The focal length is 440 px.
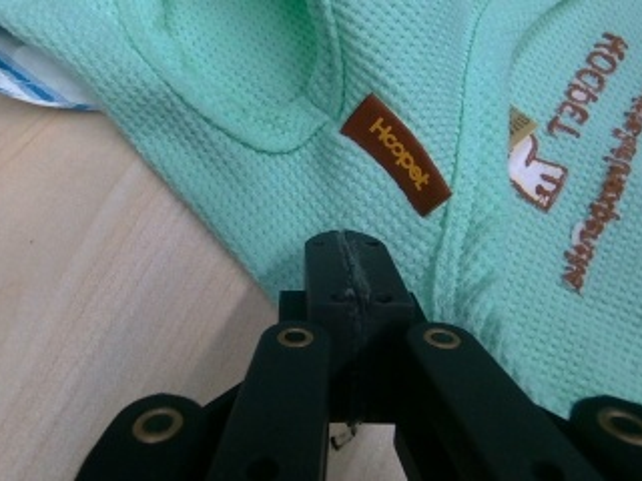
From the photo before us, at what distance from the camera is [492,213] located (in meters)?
0.102

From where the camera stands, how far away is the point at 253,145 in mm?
99

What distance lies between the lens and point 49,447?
0.098m

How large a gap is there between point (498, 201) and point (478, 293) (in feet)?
0.075

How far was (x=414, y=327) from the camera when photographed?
74 millimetres

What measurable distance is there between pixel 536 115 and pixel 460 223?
5.4 cm

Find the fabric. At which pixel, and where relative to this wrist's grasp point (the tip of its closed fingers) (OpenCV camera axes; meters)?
(279,91), offset (-0.015, -0.045, -0.005)

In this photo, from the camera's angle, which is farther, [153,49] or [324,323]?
[153,49]

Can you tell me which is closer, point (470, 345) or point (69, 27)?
point (470, 345)

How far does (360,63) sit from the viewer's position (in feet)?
0.386

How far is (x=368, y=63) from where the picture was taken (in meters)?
0.117

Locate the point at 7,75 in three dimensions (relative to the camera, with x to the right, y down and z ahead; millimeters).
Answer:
(-91, -48, 121)

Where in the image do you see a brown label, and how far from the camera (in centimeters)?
(396, 153), 9.8 centimeters

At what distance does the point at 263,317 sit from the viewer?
112 millimetres

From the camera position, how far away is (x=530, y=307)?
0.099 m

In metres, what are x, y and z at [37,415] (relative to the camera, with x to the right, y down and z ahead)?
(-0.068, 0.042, 0.100)

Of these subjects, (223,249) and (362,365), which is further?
(223,249)

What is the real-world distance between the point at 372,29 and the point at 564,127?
68 mm

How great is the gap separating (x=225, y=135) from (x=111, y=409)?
0.071 m
